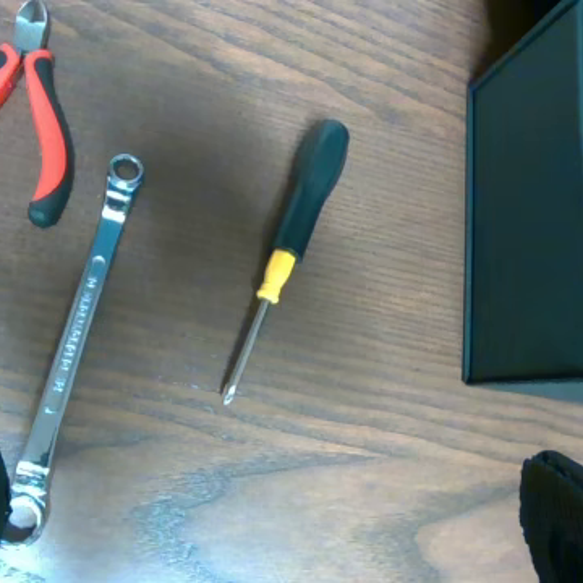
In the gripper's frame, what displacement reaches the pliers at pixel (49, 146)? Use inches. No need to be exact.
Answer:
4 to the left / 1 up / 6 forward
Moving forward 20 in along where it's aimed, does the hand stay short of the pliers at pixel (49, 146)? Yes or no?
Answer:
no
